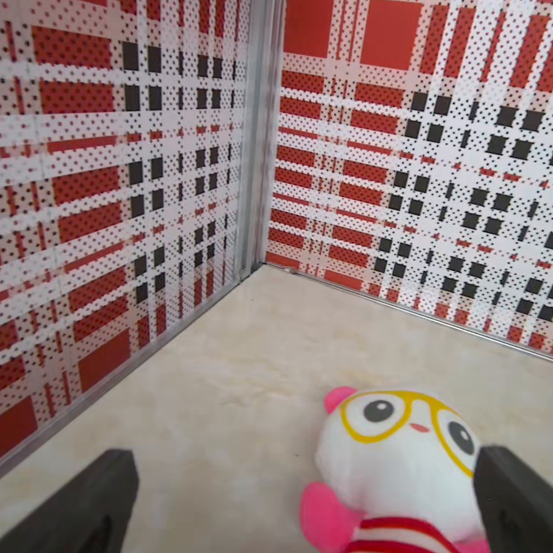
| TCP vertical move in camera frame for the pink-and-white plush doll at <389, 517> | down |
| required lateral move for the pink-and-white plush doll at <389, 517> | right |
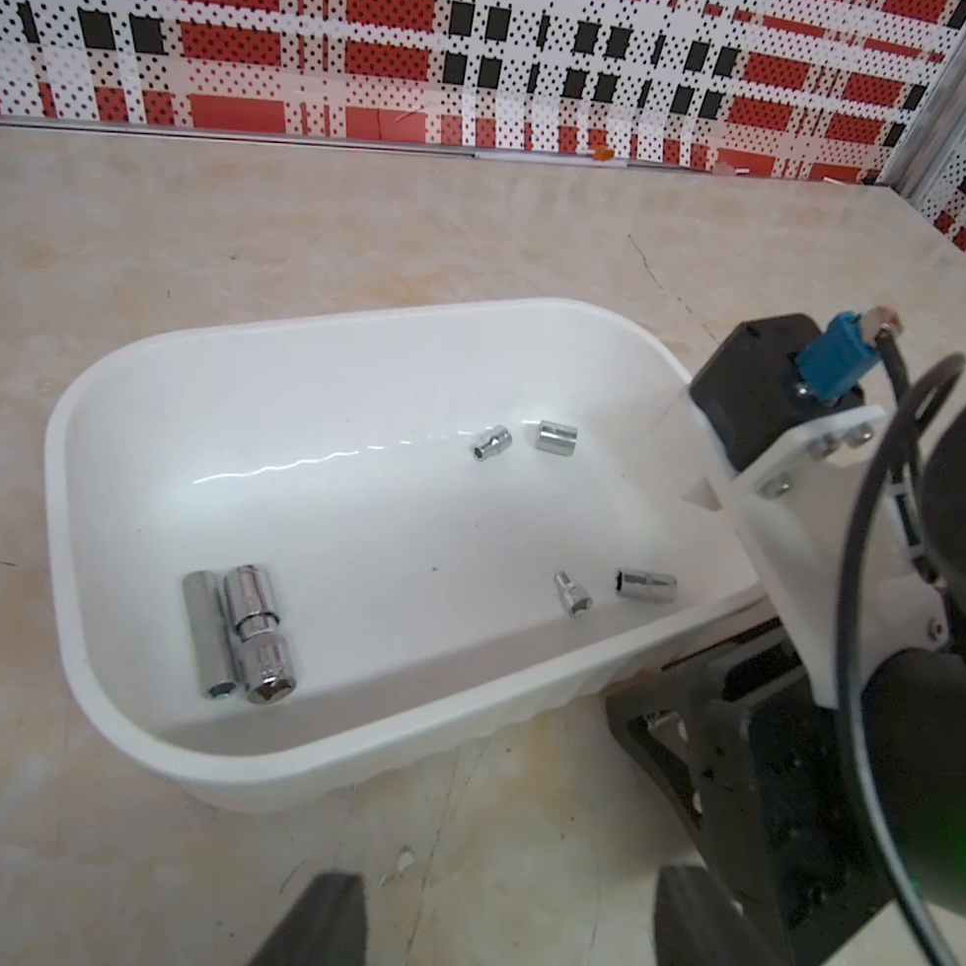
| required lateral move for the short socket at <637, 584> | right |
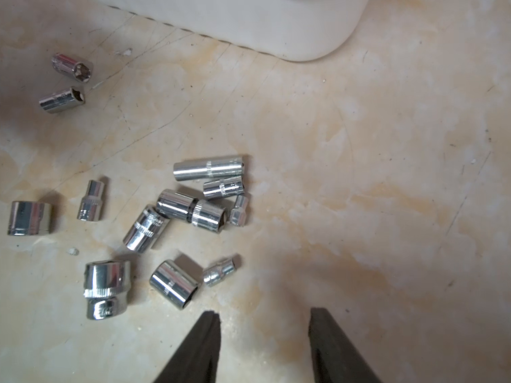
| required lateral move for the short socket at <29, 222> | left |
